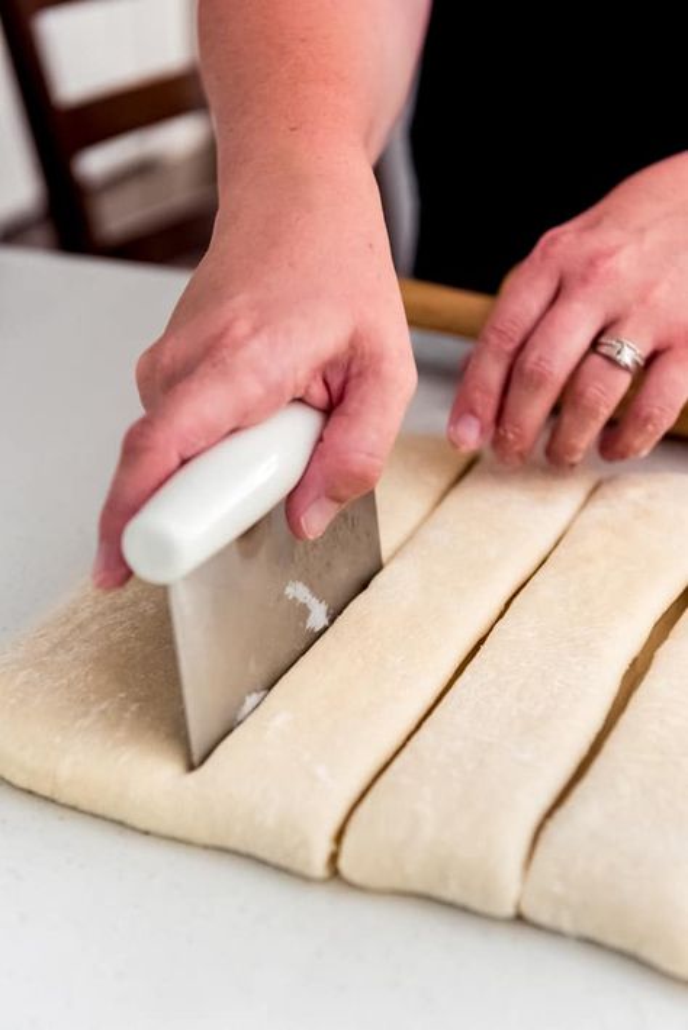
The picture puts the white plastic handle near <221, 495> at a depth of 67.0 cm.
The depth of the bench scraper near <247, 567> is 71.1 cm.
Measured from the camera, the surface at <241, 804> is 68.1 cm away.
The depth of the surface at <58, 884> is 68.7 cm.
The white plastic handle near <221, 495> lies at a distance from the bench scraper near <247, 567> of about 4.8 cm.
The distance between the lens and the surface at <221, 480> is 67.4 cm.
